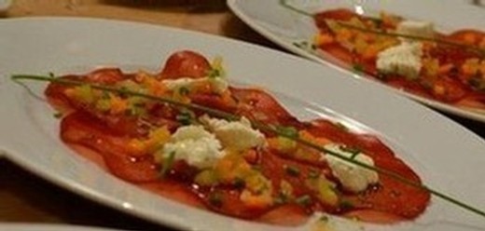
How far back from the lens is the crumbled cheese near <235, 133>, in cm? 75.0 cm.
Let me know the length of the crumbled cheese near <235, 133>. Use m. 0.034 m.
